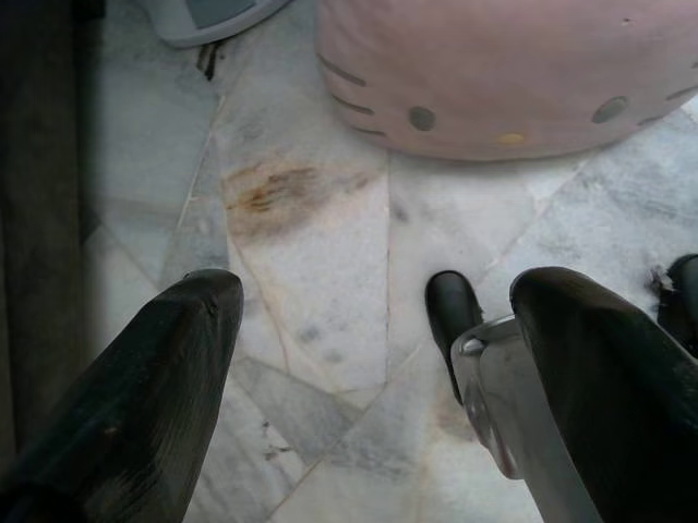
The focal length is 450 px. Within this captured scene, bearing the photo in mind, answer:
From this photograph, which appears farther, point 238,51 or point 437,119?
point 238,51

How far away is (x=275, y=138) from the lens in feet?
2.168

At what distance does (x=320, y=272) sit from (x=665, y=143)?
0.495 meters

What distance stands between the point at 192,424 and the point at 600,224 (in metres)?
0.626

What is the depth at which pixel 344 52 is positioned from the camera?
1.472ft

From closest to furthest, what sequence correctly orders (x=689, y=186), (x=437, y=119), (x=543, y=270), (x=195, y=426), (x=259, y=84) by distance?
(x=195, y=426)
(x=543, y=270)
(x=437, y=119)
(x=689, y=186)
(x=259, y=84)

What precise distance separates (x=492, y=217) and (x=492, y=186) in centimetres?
4.2

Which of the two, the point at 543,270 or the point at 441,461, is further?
the point at 441,461

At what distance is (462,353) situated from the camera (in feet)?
0.977

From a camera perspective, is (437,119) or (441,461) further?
(441,461)

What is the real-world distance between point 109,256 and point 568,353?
2.537ft

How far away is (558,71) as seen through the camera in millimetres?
396

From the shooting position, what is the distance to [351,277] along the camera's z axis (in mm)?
636

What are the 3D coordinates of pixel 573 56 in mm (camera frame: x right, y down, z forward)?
(194, -175, 381)

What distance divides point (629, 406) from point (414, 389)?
0.585m

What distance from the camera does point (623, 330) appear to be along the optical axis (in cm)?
6.7

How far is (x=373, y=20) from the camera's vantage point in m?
0.388

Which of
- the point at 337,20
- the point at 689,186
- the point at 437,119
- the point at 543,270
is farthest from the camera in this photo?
the point at 689,186

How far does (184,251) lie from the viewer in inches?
27.07

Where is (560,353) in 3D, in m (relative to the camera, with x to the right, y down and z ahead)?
(0.039, 0.018, 0.081)

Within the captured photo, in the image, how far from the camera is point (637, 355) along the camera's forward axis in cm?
6.2

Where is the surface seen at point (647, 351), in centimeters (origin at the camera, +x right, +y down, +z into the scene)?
(4.3, 1.4, 6.2)

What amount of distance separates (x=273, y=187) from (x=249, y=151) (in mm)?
69
